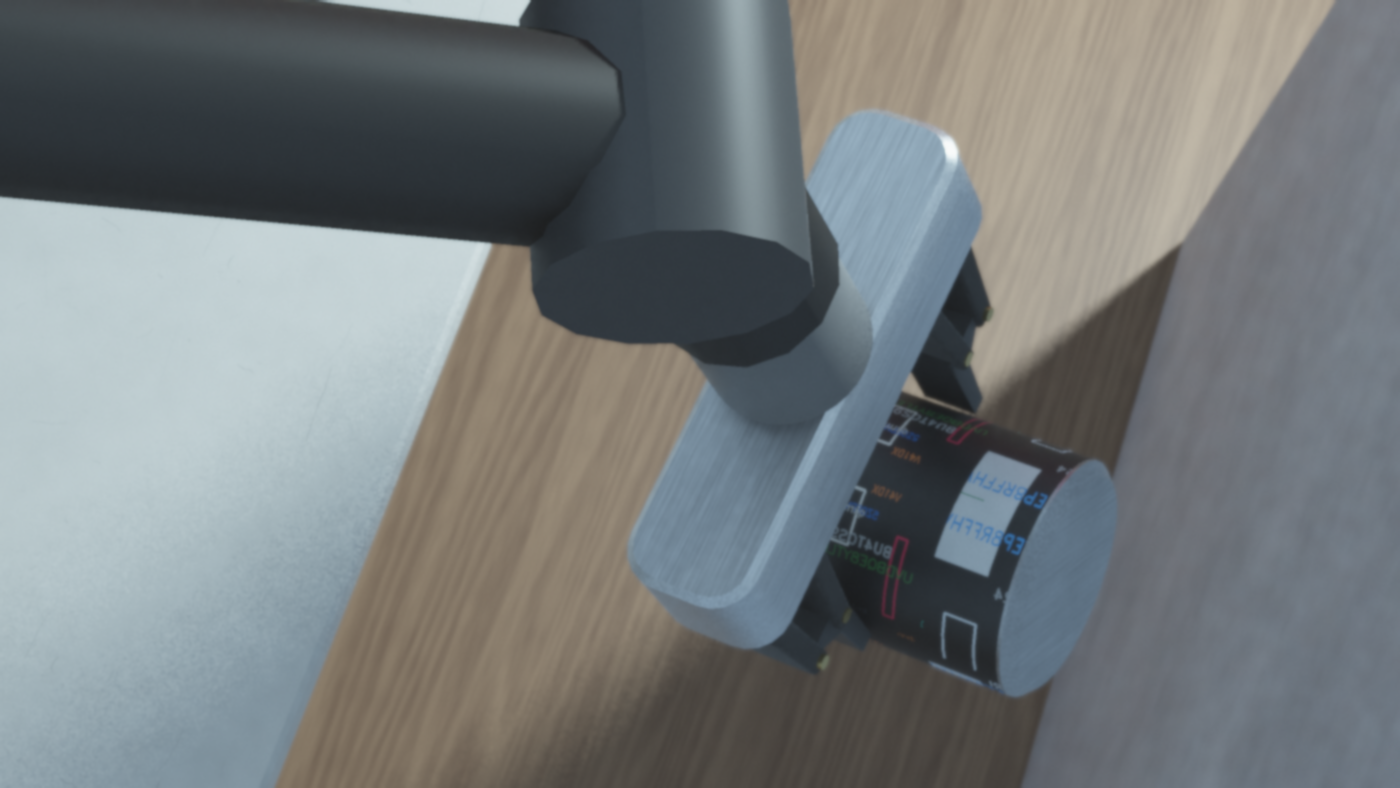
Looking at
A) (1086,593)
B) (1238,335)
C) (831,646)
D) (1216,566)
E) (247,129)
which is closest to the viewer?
(247,129)

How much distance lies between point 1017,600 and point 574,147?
0.850ft

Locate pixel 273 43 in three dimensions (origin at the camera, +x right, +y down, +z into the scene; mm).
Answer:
(-91, -74, 669)

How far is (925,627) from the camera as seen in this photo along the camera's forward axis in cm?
91.3

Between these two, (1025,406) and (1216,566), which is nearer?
(1216,566)

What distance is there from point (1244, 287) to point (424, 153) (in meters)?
0.960

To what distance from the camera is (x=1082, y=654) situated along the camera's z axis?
1.689 meters

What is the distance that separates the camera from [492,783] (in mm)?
1704

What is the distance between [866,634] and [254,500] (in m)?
0.239

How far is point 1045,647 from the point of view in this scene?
92.5cm

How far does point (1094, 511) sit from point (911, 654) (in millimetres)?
68

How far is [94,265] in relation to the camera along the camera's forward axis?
1.079 meters

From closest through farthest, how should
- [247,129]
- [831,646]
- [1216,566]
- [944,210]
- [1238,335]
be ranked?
[247,129] → [944,210] → [1216,566] → [1238,335] → [831,646]

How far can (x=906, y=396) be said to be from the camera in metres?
0.942

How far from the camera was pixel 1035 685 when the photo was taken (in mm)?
929

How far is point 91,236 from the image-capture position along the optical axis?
1.083 m

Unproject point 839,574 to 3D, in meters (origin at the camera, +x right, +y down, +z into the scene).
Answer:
(0.041, 0.053, 0.920)

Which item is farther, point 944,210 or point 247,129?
point 944,210

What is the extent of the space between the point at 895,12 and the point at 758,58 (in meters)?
1.223

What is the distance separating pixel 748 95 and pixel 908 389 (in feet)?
3.696

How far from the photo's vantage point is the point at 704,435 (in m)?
0.828

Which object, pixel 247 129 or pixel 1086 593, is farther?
pixel 1086 593

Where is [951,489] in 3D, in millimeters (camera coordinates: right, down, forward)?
(72, 28, 907)
